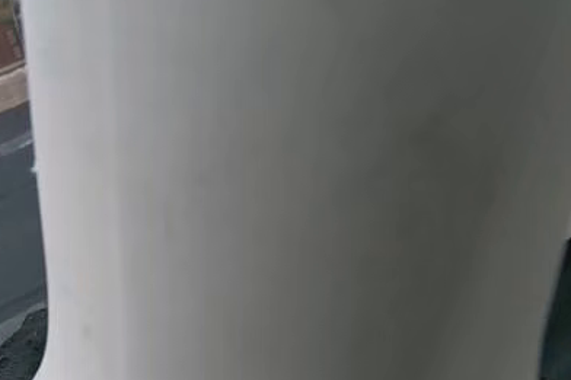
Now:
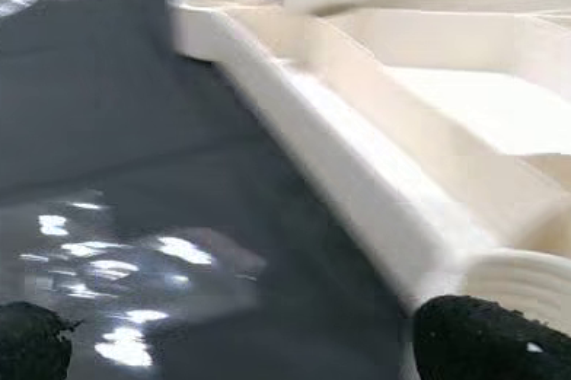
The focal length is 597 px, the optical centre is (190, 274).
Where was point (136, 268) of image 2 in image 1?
hidden
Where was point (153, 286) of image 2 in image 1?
hidden
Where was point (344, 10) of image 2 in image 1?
hidden
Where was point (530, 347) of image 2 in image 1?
on the gripper
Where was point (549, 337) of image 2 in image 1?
on the gripper
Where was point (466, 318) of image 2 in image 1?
on the gripper
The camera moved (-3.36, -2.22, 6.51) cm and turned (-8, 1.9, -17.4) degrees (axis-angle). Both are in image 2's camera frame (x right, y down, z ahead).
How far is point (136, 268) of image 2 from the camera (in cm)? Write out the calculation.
Match in image 1: hidden, so can't triangulate
Depth ~ 21.7 cm
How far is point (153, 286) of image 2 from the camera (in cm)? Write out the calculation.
Match in image 1: hidden, so can't triangulate
Depth ~ 21.0 cm
